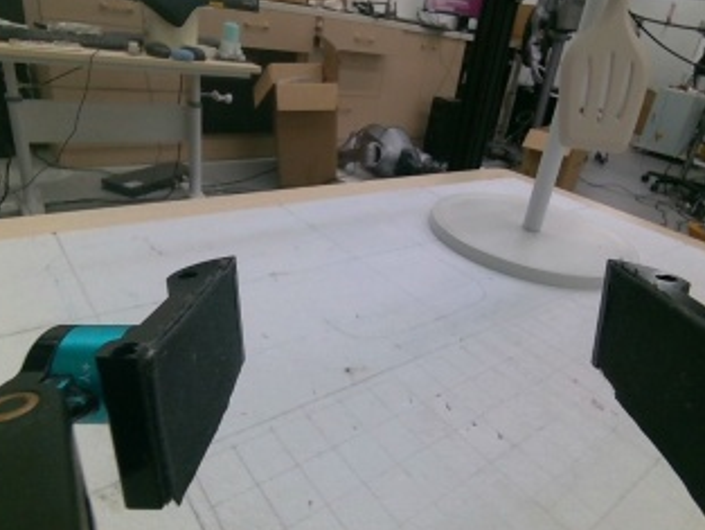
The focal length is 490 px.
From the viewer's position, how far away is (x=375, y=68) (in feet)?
10.016

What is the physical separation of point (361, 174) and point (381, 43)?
905mm

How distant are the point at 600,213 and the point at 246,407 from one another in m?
0.552

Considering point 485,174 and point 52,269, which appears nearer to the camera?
point 52,269

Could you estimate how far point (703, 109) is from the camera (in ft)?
11.950

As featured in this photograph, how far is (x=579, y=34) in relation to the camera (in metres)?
0.417

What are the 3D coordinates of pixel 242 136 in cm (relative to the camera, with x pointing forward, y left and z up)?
(272.2, 60.7, 70.9)

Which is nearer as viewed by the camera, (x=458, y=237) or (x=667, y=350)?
(x=667, y=350)

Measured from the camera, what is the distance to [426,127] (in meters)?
3.424

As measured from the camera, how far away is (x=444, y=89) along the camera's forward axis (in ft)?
11.439

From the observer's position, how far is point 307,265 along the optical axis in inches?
15.52

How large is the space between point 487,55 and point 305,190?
127.7 centimetres

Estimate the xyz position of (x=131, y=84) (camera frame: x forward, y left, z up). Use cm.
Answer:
(212.9, 94.8, 77.5)

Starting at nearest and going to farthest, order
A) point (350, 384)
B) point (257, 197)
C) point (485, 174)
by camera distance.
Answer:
point (350, 384) < point (257, 197) < point (485, 174)

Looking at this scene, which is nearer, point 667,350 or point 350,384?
point 667,350

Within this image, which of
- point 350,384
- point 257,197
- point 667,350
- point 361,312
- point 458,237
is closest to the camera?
point 667,350

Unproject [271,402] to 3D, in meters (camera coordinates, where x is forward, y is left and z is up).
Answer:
(0.254, 0.042, -0.071)

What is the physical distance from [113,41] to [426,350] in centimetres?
158.1

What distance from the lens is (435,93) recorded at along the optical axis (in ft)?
11.331

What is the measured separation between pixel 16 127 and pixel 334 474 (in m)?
1.938

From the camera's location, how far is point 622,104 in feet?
1.379

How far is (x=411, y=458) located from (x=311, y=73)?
2621 mm

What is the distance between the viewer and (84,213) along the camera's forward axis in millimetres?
432
